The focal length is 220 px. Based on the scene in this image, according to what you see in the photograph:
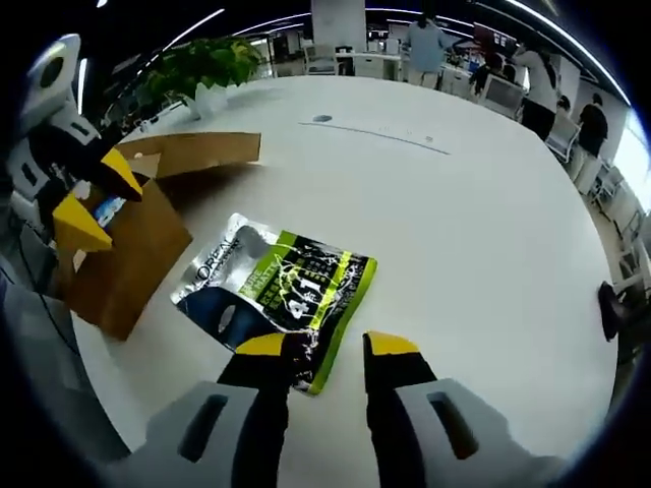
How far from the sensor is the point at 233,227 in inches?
8.43

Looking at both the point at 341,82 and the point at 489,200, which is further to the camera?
the point at 341,82

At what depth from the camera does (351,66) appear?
232.4 cm

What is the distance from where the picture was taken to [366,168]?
26.7 centimetres

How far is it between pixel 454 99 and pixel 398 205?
693 millimetres

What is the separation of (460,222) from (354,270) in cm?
13.5

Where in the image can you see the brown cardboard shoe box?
(128, 249)

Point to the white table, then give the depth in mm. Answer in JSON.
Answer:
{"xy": [478, 244], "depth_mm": 184}

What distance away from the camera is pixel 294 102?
491 mm

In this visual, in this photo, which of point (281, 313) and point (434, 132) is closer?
point (281, 313)

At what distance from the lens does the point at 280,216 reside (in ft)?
0.734

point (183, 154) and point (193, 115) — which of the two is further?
point (193, 115)

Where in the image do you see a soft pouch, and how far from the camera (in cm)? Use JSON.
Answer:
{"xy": [275, 293], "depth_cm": 16.7}

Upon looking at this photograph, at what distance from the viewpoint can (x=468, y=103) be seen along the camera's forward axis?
1.763 ft

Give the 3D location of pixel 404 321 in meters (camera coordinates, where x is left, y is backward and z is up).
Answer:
(-0.059, -0.148, -0.062)

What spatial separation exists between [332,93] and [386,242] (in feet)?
1.828

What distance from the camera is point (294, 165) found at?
0.925 ft

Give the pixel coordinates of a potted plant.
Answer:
(199, 65)

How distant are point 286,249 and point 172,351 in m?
0.147

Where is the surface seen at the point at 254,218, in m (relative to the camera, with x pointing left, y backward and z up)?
(0.078, -0.224, 0.024)

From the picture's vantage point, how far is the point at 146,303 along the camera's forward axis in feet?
0.535
